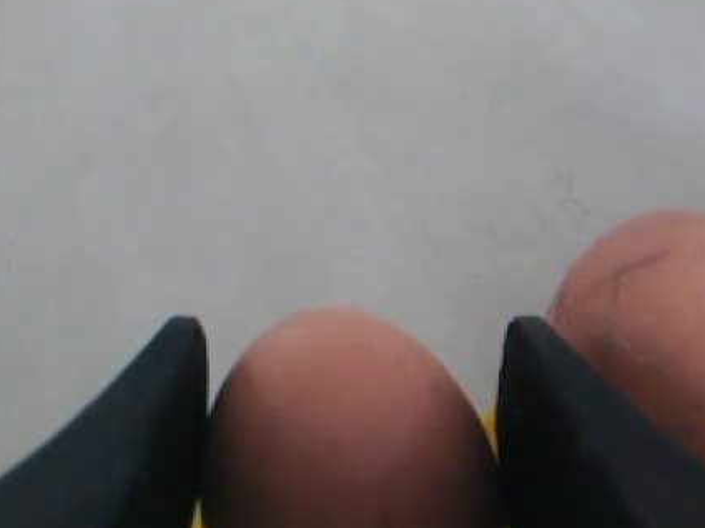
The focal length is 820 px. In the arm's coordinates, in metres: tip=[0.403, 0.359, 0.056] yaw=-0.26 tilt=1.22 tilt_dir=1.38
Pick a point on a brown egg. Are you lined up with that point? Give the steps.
Brown egg: pixel (351, 460)
Going straight down, the gripper lands at: (357, 375)
Gap right in the picture: about 0.001 m
Gap up in the picture: about -0.018 m
Picture right, in the arm's axes = (cos(yaw), sin(yaw)) = (cos(-0.26), sin(-0.26)) = (0.966, -0.257)
Picture up, in the arm's axes = (-sin(yaw), cos(yaw)) = (0.257, 0.966)
Move = gap right * picture right + gap up * picture up = 0.001 * (0.966, -0.257) + (-0.018) * (0.257, 0.966) = (-0.004, -0.018) m
New position = tip + move = (0.403, 0.359) + (-0.004, -0.018) = (0.399, 0.341) m
Length of the move = sqrt((-0.004)^2 + (-0.018)^2) = 0.018 m
Lined up (within 0.02 m)? 0.018 < 0.02, so yes
